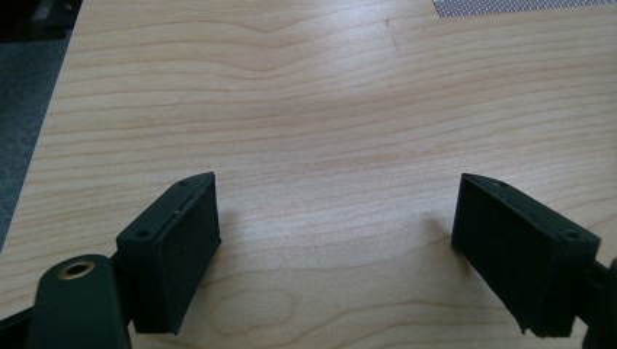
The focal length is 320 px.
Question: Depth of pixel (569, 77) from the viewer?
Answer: About 135 millimeters.

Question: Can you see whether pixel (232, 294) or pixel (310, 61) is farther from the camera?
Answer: Pixel (310, 61).

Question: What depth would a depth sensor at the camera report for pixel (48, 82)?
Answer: Around 1025 millimeters.

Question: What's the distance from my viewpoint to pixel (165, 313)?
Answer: Close to 65 millimeters.

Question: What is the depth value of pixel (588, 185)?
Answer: The camera is 112 millimeters from pixel (588, 185).

